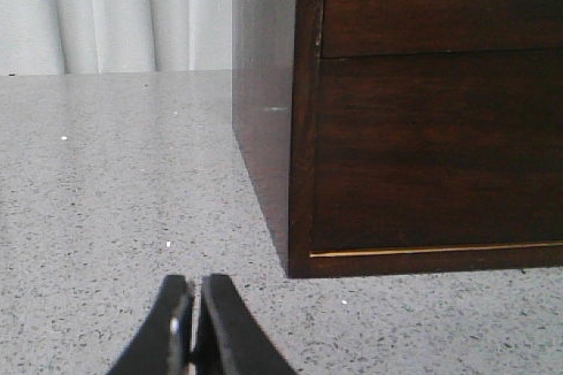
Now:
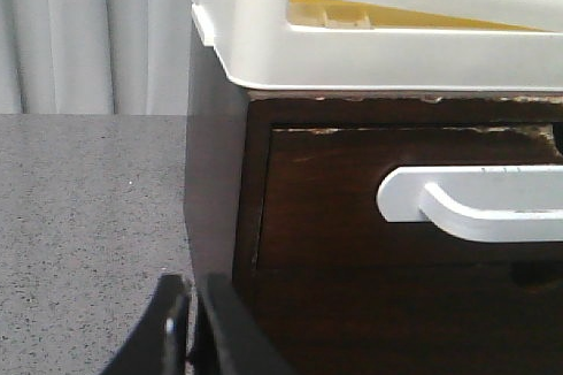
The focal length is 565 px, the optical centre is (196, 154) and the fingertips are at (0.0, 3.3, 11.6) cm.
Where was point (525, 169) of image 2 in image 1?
out of view
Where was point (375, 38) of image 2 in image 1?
out of view
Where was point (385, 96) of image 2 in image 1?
out of view
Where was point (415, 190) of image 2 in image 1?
out of view
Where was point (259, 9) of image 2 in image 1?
out of view
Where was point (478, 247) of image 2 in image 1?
out of view
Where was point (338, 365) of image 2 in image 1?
[419, 188]
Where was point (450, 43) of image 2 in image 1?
out of view
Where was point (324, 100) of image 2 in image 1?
out of view
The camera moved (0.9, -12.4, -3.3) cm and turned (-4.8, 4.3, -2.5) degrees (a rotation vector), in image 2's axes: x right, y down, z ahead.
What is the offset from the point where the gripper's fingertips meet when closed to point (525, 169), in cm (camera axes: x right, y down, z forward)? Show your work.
In image 1: out of view, so can't triangulate
Estimated depth ≈ 27.7 cm
Right of the camera = (x - centre x) * depth / focal length = (525 - 196) * 27.7 / 565 = 16.1 cm
Down from the camera = (y - centre y) * depth / focal length = (169 - 154) * 27.7 / 565 = 0.7 cm
From the fingertips = (right, down, depth) - fingertips = (16.1, 0.7, 27.7) - (0.0, 3.3, 11.6) = (16.1, -2.6, 16.1) cm
Between the fingers? no
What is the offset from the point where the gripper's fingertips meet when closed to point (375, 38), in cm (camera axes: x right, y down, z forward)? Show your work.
In image 1: out of view, so can't triangulate
Estimated depth ≈ 25.7 cm
Right of the camera = (x - centre x) * depth / focal length = (375 - 196) * 25.7 / 565 = 8.1 cm
Down from the camera = (y - centre y) * depth / focal length = (38 - 154) * 25.7 / 565 = -5.3 cm
From the fingertips = (right, down, depth) - fingertips = (8.1, -5.3, 25.7) - (0.0, 3.3, 11.6) = (8.1, -8.6, 14.1) cm
Between the fingers? no
